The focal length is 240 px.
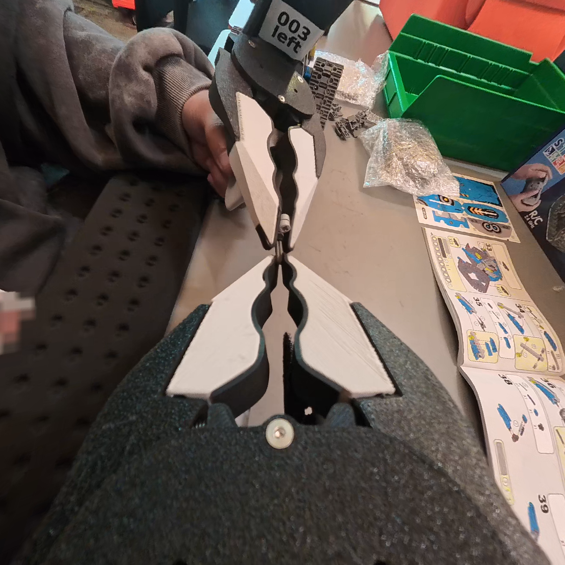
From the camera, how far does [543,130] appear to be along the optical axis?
363 mm

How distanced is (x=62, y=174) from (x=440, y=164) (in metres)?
0.467

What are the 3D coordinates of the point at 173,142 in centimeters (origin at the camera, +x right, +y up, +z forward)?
(-11.4, 14.5, 24.6)

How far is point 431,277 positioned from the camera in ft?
0.970

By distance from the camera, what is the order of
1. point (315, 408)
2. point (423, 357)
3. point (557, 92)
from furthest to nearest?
point (557, 92) → point (423, 357) → point (315, 408)

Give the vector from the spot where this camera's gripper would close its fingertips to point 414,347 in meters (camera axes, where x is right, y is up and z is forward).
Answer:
(0.139, -0.084, 0.096)

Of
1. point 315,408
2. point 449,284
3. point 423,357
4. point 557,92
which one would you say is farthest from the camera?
point 557,92

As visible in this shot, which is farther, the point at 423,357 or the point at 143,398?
the point at 423,357

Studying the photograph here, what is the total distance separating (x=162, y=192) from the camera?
0.248 meters

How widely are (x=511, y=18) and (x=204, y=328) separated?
2.344ft

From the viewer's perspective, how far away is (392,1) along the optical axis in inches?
22.91

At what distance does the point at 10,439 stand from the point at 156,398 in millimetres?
170

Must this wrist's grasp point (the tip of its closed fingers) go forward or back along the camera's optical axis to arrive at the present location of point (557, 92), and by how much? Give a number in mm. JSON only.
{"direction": "forward", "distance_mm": 260}

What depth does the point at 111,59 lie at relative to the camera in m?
0.220

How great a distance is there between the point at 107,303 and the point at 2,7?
0.231 meters

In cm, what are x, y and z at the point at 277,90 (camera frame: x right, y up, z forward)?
(-0.4, 13.7, 16.9)

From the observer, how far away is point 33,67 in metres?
0.201

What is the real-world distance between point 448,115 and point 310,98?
296 millimetres

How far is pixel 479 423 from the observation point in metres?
0.226

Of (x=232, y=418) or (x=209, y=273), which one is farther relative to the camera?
(x=209, y=273)

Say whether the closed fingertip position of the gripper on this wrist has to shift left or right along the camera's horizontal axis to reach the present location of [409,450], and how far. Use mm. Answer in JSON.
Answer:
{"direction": "right", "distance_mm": 27}

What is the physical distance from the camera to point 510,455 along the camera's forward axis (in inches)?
8.26

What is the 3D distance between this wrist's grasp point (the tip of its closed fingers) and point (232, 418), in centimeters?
10.7

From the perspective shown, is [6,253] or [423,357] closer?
[6,253]

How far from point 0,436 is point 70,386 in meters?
0.040

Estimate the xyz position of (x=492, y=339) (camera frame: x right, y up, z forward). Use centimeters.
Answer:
(22.4, -6.1, 25.3)

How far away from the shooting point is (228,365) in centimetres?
7.1
